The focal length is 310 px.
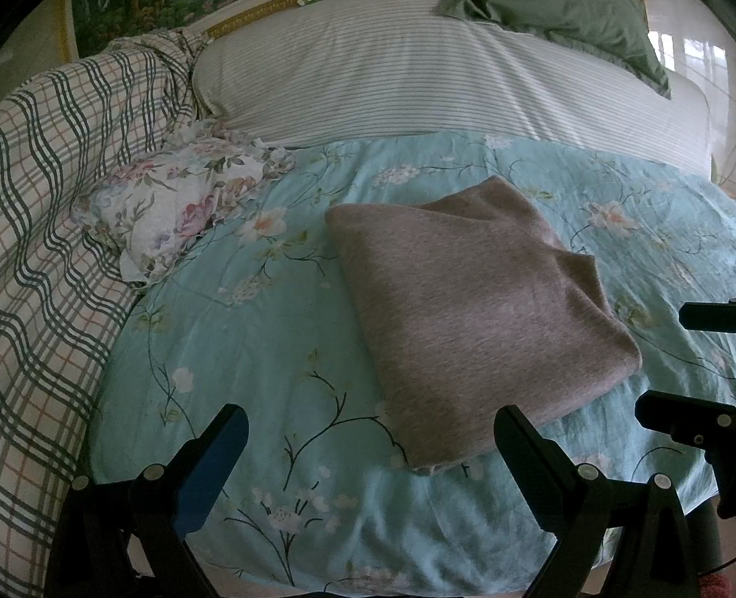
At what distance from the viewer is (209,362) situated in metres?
0.287

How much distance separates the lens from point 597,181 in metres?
0.433

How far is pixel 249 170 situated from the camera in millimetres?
557

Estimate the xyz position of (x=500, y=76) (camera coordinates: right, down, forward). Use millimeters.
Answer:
(273, -471, 475)

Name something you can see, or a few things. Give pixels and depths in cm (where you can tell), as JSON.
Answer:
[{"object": "window glare", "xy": [695, 50]}, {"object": "turquoise floral bedsheet", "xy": [258, 334], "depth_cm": 30.6}, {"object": "striped bedding", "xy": [427, 80], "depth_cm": 50.6}, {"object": "floral sheet", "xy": [228, 334], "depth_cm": 31.3}, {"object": "folded grey-pink knit garment", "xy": [477, 309], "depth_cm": 23.7}]

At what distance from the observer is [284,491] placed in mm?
187

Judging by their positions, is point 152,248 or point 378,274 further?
point 152,248

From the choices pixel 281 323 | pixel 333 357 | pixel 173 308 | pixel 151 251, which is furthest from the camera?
pixel 151 251

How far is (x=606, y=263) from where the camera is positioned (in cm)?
31.3

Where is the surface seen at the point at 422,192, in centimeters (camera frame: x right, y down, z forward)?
(8.6, -17.0, 46.3)

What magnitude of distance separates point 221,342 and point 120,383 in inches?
5.93

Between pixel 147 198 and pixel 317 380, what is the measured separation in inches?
17.10

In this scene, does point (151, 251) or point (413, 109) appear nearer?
point (151, 251)

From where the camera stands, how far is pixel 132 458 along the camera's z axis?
203mm

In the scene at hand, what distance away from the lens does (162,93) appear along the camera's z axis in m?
0.447

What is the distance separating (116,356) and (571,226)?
0.668 meters

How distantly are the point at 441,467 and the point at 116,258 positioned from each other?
54.4cm

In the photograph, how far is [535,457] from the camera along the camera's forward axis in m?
0.074
